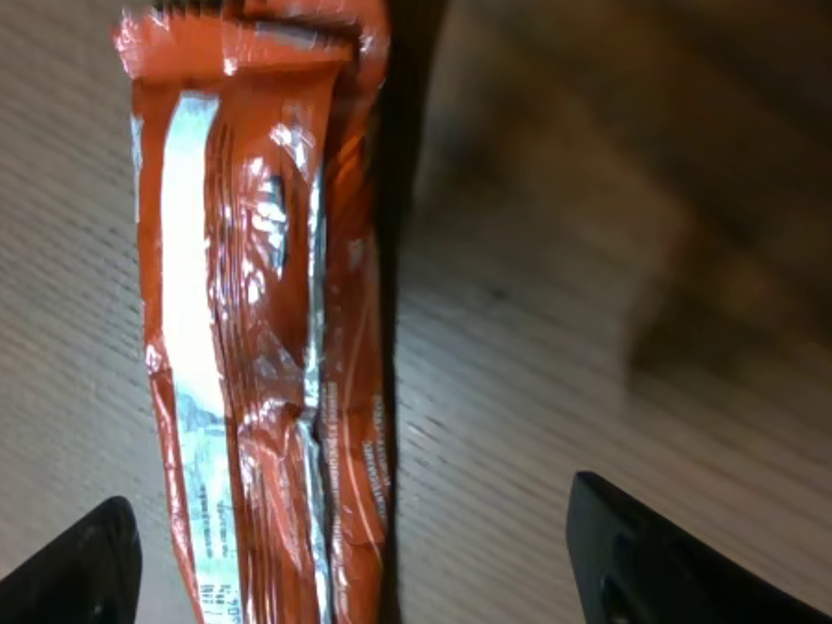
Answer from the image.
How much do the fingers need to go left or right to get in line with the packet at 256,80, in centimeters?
left by 1.2 cm
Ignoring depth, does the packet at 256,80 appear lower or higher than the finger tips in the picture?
higher
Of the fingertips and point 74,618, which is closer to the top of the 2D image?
the fingertips
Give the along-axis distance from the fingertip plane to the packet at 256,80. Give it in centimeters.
2.9 cm
